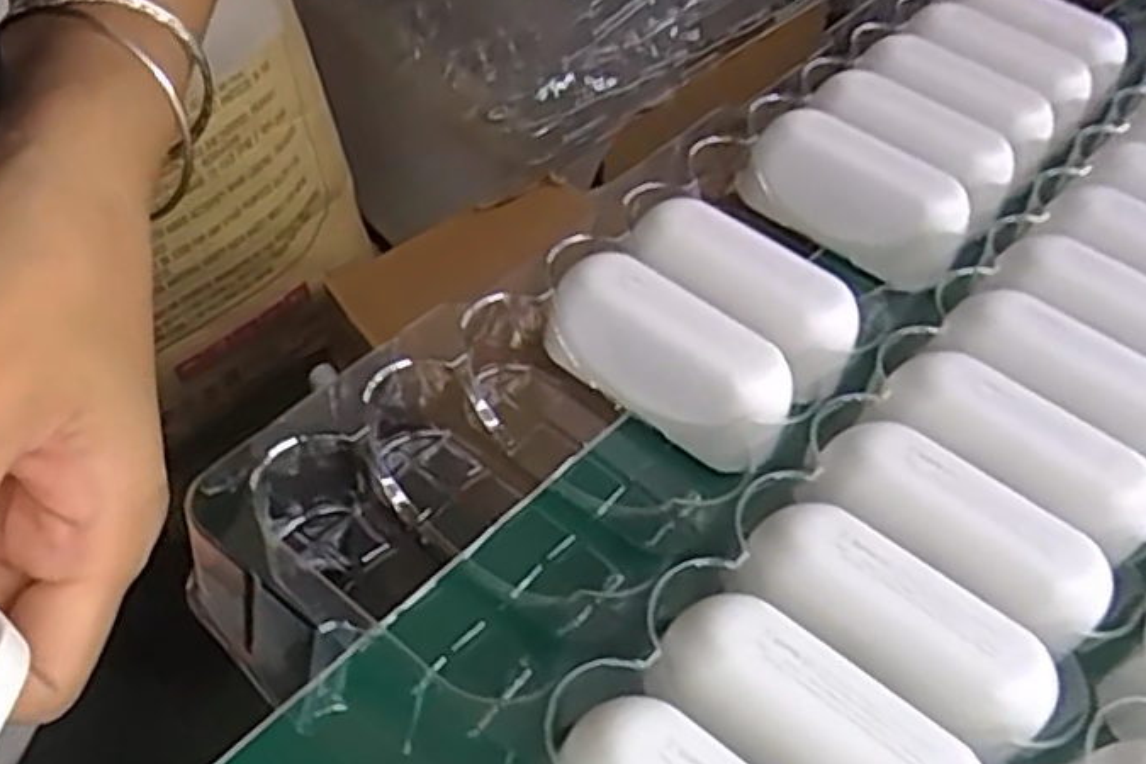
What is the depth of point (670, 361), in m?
0.23
